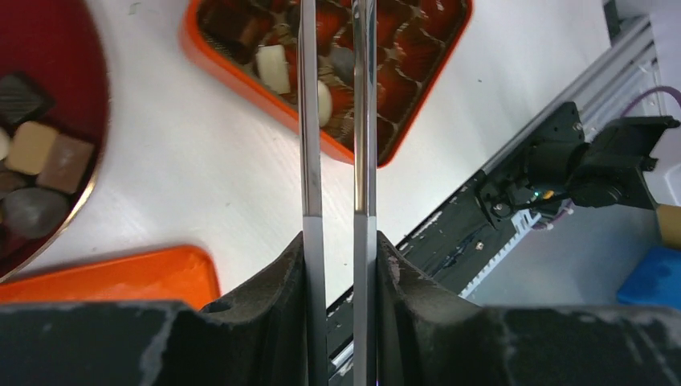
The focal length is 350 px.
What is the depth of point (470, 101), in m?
0.399
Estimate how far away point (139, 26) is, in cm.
25.1
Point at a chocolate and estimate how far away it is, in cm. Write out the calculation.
Pixel: (60, 177)
Edge pixels: (54, 189), (75, 139)
Apparent span = √((75 − 54)² + (189 − 139)²) = 54 px
True span ≈ 3.6 cm
Distance = focal length × true span / apparent span = 350 × 3.6 / 54 = 23.3 cm
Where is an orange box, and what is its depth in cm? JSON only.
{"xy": [412, 32], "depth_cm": 30.6}
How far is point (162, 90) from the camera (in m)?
0.265
